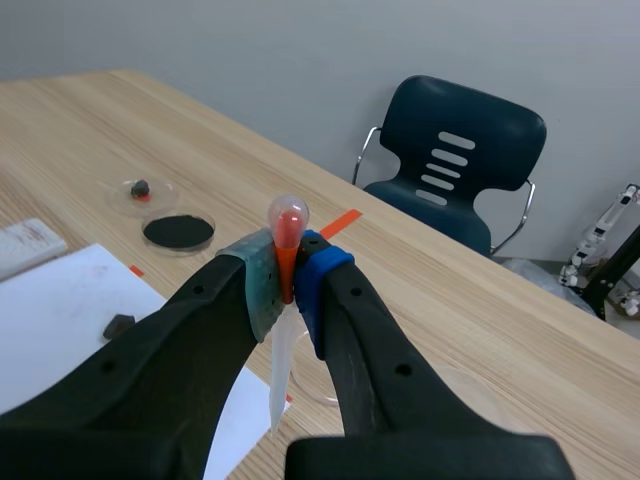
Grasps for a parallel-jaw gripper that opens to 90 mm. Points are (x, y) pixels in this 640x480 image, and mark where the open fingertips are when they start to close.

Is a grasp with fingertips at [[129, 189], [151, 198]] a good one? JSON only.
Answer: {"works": true}

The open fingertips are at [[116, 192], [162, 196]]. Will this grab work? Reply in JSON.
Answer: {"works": true}

